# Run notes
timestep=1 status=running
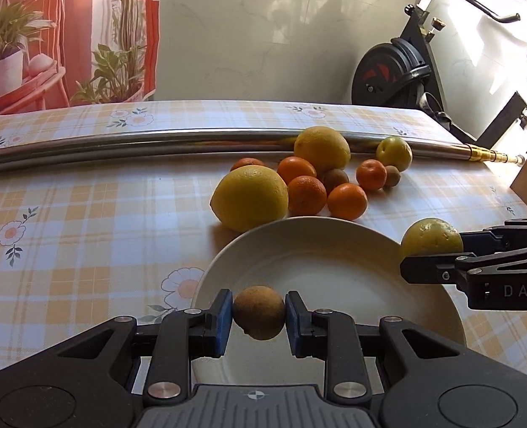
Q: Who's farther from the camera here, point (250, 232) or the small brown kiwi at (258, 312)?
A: Point (250, 232), by depth.
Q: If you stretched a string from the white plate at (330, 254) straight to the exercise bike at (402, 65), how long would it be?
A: About 117.4 cm apart.
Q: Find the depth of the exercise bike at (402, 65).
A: 109.3 cm.
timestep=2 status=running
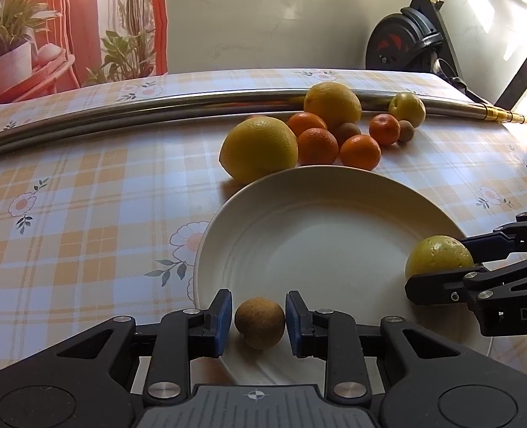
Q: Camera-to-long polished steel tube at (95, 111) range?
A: Depth: 29.2 cm.
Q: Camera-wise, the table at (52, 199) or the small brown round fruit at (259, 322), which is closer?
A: That's the small brown round fruit.
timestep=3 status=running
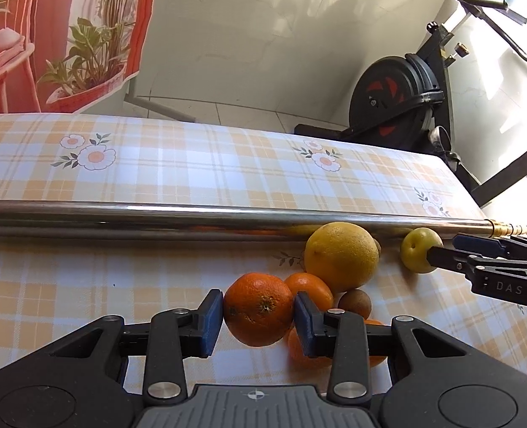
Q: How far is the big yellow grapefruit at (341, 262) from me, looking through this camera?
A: About 22.3 cm from the camera.
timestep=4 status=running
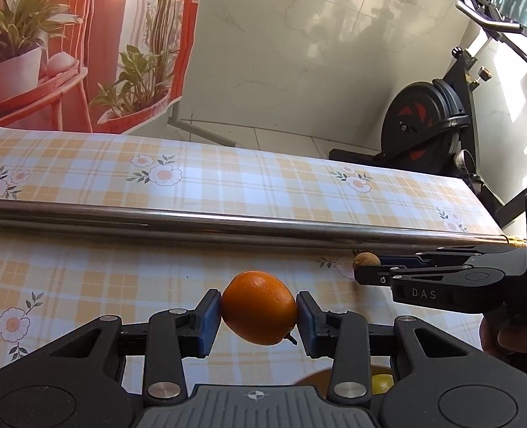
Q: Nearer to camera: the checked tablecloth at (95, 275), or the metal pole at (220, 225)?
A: The checked tablecloth.
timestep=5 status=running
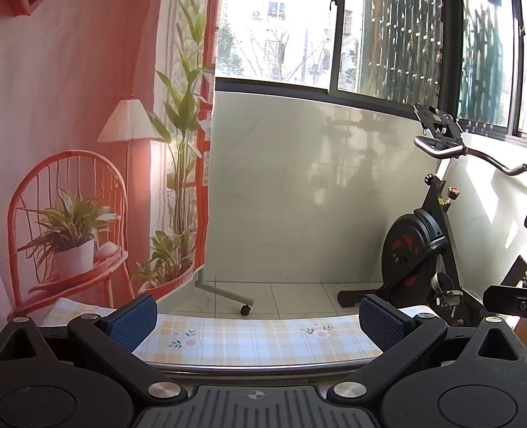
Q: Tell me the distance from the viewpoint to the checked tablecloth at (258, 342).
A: Around 57.5 cm.
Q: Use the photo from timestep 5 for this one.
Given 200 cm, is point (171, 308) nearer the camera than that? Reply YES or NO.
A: YES
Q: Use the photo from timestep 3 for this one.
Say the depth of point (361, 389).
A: Its depth is about 6.0 cm.
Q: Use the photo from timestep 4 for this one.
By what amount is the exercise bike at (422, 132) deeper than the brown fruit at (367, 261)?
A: by 81.4 cm
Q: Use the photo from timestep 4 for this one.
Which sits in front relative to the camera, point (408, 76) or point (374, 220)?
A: point (374, 220)
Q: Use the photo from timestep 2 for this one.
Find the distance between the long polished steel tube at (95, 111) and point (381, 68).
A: I'd say 130.4 cm.
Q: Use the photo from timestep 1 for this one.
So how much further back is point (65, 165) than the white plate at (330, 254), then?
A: Depth difference is 4.0 cm.
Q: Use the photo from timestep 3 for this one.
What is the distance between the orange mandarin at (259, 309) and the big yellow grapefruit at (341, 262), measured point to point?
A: Approximately 11.1 cm.
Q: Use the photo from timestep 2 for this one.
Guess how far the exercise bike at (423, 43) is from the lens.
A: Estimated at 95.1 cm.
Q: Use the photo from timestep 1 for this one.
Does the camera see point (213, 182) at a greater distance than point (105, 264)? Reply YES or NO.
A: YES
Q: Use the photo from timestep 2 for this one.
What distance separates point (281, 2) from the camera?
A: 118.7 cm or so.
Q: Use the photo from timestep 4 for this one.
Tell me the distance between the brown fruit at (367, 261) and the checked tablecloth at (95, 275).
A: ~25.3 cm
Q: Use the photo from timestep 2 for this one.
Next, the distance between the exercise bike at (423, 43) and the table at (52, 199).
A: It comes to 124.0 cm.
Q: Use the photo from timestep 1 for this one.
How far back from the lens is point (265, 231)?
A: Looks like 23.5 cm.
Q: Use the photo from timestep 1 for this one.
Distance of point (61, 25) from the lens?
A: Roughly 55.8 cm.
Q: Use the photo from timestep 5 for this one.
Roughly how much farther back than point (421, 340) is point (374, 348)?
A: Looks like 49.6 cm.
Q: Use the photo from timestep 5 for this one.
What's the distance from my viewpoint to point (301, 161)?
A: Close to 152.0 cm.
